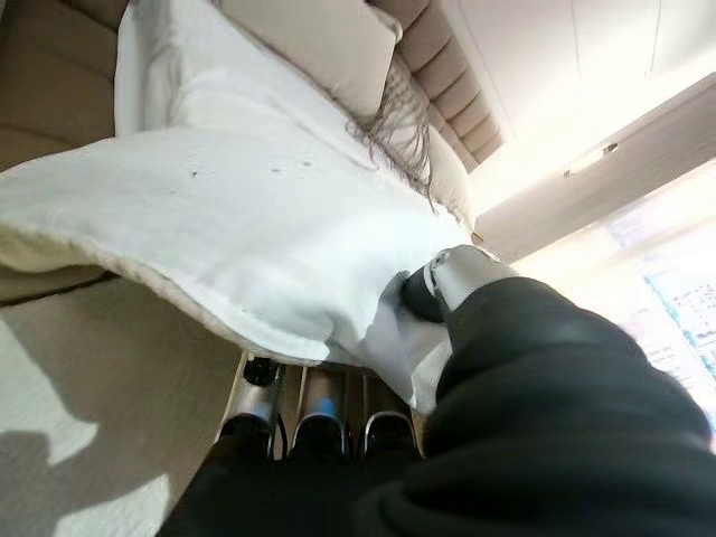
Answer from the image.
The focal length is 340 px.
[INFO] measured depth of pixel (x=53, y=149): 41.9 cm
